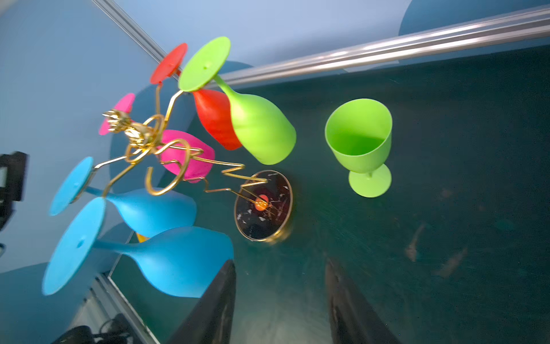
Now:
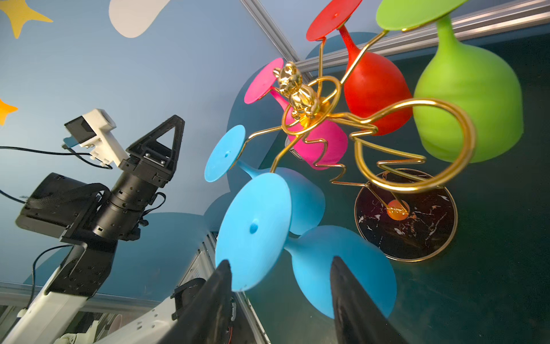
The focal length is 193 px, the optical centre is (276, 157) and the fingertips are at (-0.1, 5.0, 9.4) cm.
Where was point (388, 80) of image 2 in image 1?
[226, 111]
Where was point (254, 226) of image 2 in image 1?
[81, 242]
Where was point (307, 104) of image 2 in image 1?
[139, 138]
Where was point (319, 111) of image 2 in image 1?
[151, 142]
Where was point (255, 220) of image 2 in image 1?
[83, 237]
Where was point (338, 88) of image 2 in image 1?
[162, 124]
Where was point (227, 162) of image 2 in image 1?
[72, 193]
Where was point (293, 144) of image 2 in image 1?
[127, 169]
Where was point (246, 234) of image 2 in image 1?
[74, 249]
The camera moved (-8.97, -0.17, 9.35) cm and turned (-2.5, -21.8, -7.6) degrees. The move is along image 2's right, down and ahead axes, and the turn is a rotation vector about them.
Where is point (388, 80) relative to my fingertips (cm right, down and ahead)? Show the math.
Same point in image 1: (226, 111)
Lens distortion: small
Corrected for the turn = (226, 111) rotated by (2.5, 21.8, 7.6) degrees = (307, 102)
Parallax in x = 307 - 388 = -81 px
Pixels from centre = 307 - 276 = 31 px
Depth = (focal length * move right - pixels from centre * move ahead) / parallax = (193 * (-8.97) - 31 * 9.35) / (-81) = (-1731.21 - 289.85) / (-81) = -2021.06 / (-81) = 25.0 cm
Right of the camera ~ 14.5 cm
Down from the camera ~ -9.2 cm
Offset = (right, down, depth) - fingertips = (14.5, -9.2, 25.0) - (-0.1, 5.0, 9.4) = (14.6, -14.2, 15.6) cm
Between the fingers? no
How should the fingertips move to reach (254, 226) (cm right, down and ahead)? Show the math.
Same point in image 1: (81, 242)
Lens distortion: small
Corrected for the turn = (81, 242) rotated by (2.5, 21.8, 7.6) degrees = (187, 198)
Parallax in x = 187 - 254 = -67 px
Pixels from centre = 187 - 276 = -89 px
Depth = (focal length * move right - pixels from centre * move ahead) / parallax = (193 * (-8.97) - (-89) * 9.35) / (-67) = (-1731.21 - (-832.15)) / (-67) = -899.06 / (-67) = 13.4 cm
Right of the camera ~ -1.5 cm
Down from the camera ~ 4.5 cm
Offset = (right, down, depth) - fingertips = (-1.5, 4.5, 13.4) - (-0.1, 5.0, 9.4) = (-1.4, -0.5, 4.0) cm
Between the fingers? no
